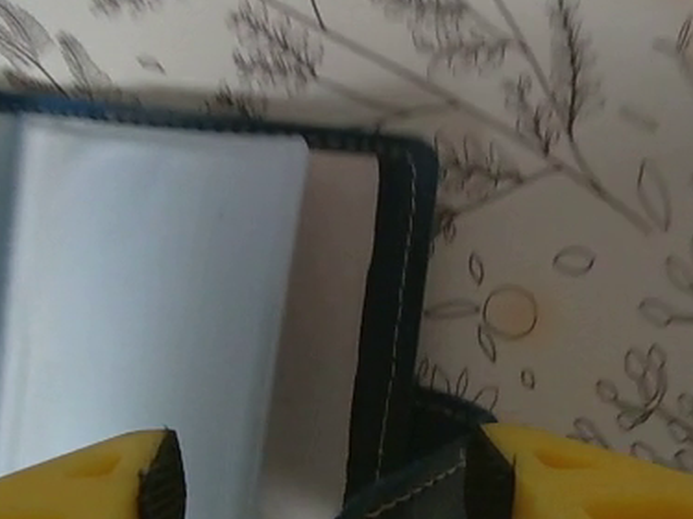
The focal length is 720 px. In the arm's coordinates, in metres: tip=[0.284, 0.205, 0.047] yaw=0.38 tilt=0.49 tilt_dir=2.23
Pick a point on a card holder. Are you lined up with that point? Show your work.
Card holder: pixel (409, 431)
Where the gripper would land: (351, 395)
Offset right in the picture ≈ 0.010 m
Offset up in the picture ≈ -0.006 m
Picture right, in the arm's axes = (cos(yaw), sin(yaw)) = (cos(0.38), sin(0.38)) = (0.929, 0.371)
Picture up, in the arm's axes = (-sin(yaw), cos(yaw)) = (-0.371, 0.929)
Move = offset right × picture right + offset up × picture up = 0.010 × (0.929, 0.371) + (-0.006) × (-0.371, 0.929) = (0.012, -0.002) m
Goal = tip + move = (0.284, 0.205) + (0.012, -0.002) = (0.296, 0.203) m
Distance to move = √(0.012² + (-0.002)²) = 0.012 m
Lined up (within 0.02 m)? 0.012 < 0.02, so yes
